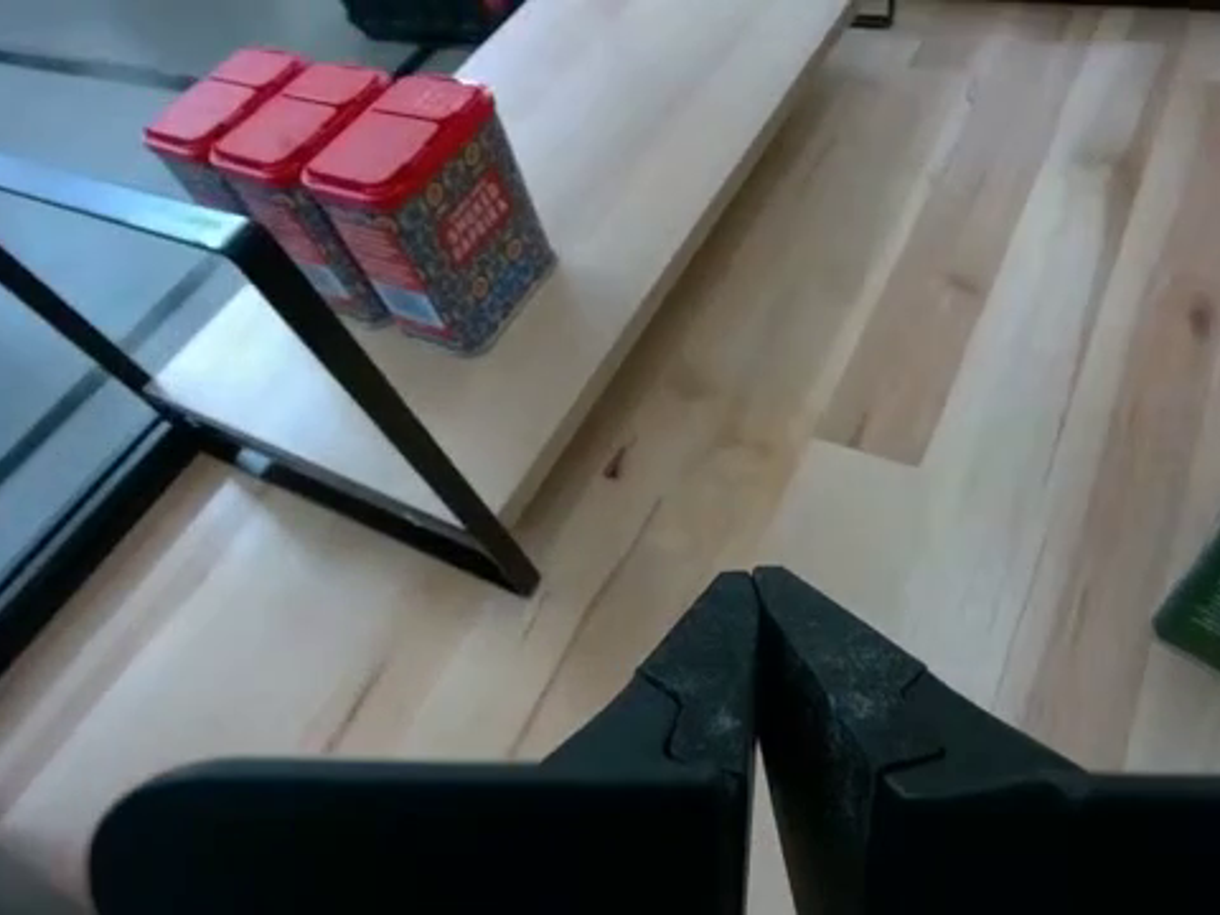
In this image, is the red-lidded tin near (415, 181) narrower than 10 cm?
=> yes
